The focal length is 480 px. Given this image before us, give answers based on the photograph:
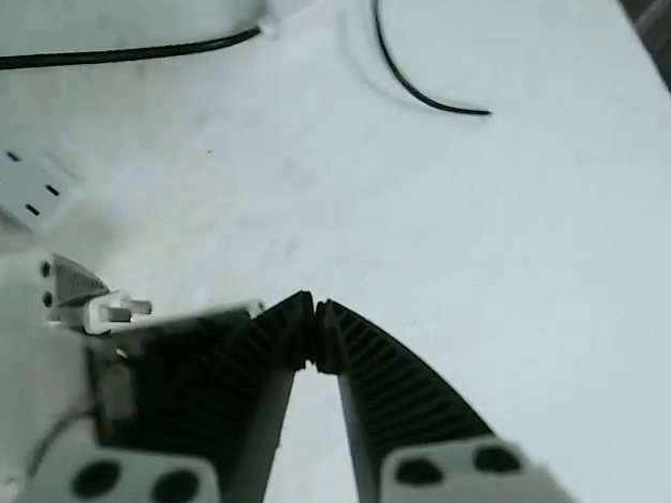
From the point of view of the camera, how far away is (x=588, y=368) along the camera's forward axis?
319 mm

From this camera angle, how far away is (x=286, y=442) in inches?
10.69

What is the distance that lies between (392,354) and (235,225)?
0.159 meters

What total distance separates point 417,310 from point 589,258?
12.1 centimetres

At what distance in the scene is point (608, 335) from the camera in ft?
1.047

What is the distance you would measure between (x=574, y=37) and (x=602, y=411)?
243 mm

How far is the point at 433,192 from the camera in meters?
0.272

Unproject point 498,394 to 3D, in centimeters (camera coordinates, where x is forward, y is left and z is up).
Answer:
(30.3, -10.3, -9.1)

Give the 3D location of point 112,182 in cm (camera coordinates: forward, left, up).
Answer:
(23.0, 10.5, 3.3)

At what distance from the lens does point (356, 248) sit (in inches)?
10.45

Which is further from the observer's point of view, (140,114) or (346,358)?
(140,114)

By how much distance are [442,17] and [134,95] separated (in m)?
0.162

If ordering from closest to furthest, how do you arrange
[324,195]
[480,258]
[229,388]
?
[229,388] < [324,195] < [480,258]

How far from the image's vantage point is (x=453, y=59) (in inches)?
10.33

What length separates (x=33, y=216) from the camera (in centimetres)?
22.4

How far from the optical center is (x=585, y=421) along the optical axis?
1.064 feet

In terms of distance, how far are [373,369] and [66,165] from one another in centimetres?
19.1

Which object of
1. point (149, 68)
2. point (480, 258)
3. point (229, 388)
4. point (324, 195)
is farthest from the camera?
point (480, 258)

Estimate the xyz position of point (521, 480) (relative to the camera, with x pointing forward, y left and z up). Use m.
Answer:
(0.073, -0.028, -0.035)

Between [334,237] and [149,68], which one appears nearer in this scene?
[149,68]

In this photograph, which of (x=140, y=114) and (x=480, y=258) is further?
(x=480, y=258)

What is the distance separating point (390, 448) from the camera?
0.082 meters

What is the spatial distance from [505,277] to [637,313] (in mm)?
108
